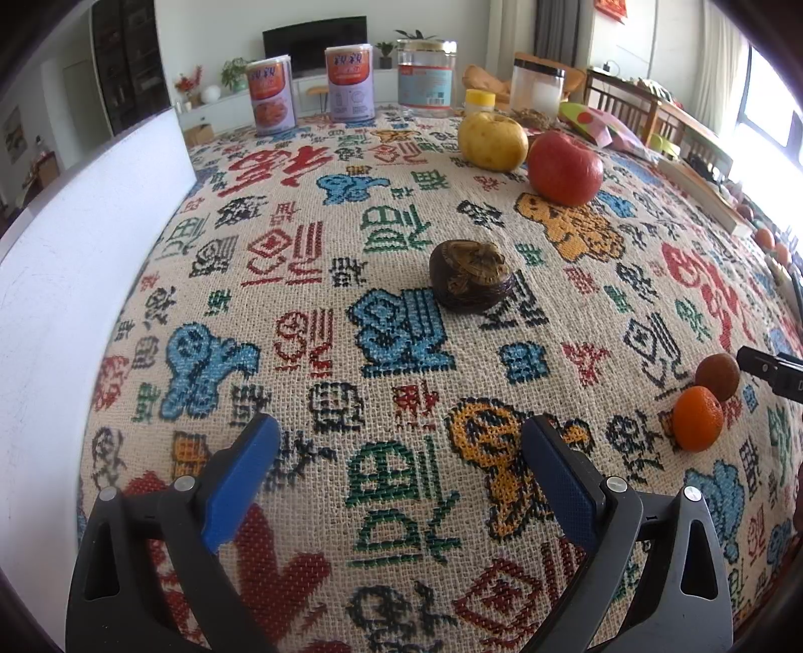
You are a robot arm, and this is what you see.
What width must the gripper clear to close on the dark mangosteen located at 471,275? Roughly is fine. 40 mm.
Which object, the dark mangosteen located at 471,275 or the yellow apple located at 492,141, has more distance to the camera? The yellow apple.
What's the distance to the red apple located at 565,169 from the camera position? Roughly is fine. 188 mm.
